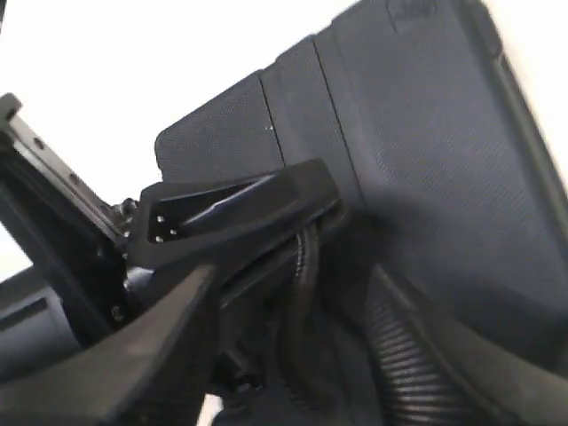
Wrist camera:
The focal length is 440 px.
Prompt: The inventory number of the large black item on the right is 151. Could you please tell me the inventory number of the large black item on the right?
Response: Its inventory number is 151.

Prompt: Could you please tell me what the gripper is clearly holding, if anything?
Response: Nothing that can be clearly seen

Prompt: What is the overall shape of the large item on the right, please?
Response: Roughly rectangular

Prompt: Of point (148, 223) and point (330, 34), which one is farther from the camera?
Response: Point (330, 34).

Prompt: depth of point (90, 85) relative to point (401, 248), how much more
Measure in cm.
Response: Around 26.9cm.

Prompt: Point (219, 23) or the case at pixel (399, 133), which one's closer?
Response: The case at pixel (399, 133).

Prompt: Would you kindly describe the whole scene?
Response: A large black item with grooves across it lies on a pale, bright surface. To its left is a black object made of bar-like parts, with a dark cord-like strip hanging near its end. Two blurry, dark gripper fingers reach in from the bottom of the photo.

